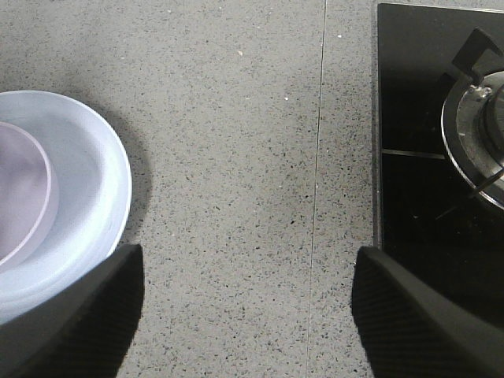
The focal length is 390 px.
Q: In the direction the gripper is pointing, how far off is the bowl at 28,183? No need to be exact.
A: 9 inches.
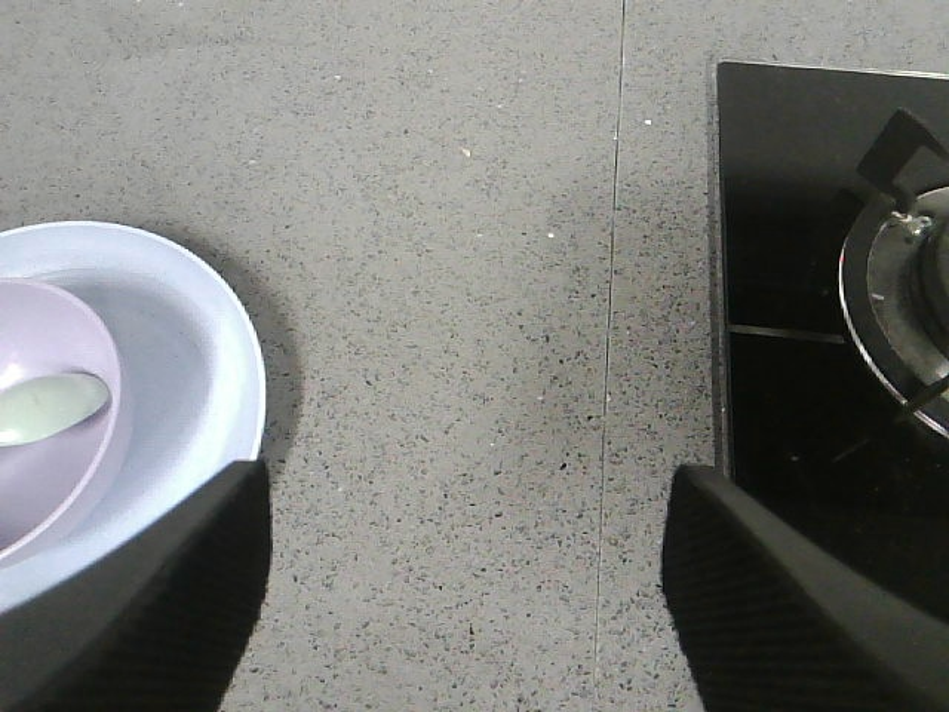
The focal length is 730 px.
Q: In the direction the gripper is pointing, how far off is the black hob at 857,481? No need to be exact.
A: 8 inches.
